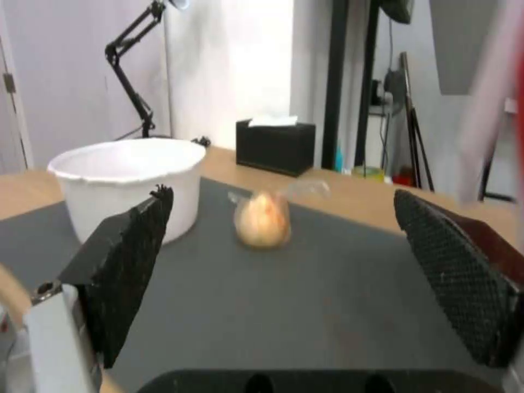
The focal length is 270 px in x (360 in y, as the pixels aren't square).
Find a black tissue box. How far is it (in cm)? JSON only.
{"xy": [283, 149], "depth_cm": 71.9}
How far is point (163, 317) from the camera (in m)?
0.307
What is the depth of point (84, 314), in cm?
7.2
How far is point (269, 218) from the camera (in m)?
0.403
